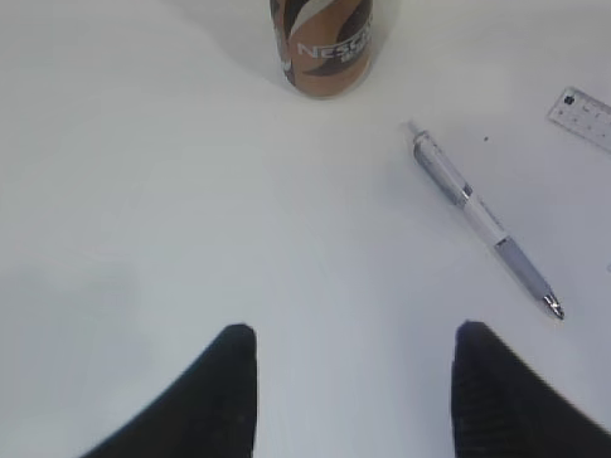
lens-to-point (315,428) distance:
35 cm
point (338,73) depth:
37 cm
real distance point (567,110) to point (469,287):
13 cm
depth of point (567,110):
39 cm
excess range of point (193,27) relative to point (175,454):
34 cm
